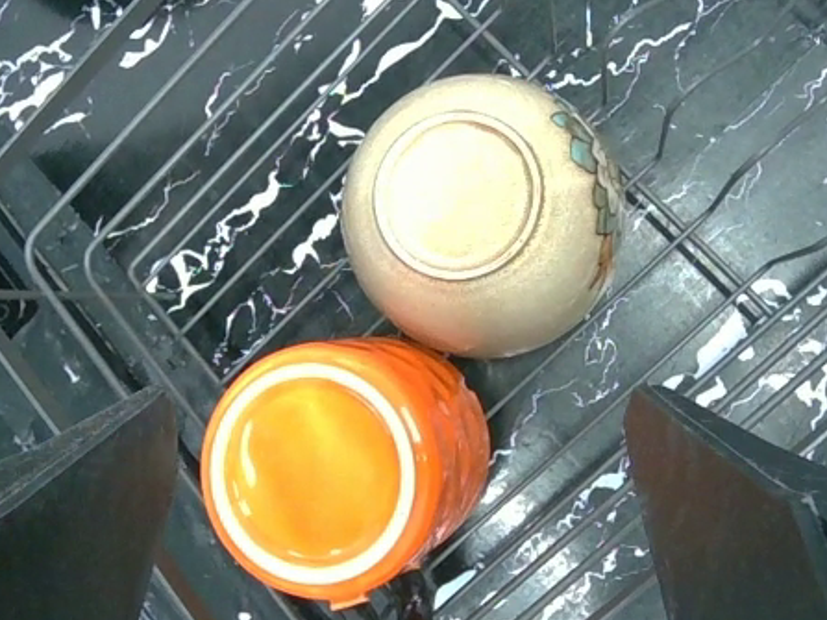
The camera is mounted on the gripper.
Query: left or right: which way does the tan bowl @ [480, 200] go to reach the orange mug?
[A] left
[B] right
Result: [A] left
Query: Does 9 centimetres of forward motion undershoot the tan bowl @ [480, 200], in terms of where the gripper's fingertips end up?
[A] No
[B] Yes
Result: [B] Yes
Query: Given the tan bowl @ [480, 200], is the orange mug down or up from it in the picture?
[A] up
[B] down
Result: [B] down
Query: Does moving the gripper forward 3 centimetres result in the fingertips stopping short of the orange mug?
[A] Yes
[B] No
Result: [A] Yes
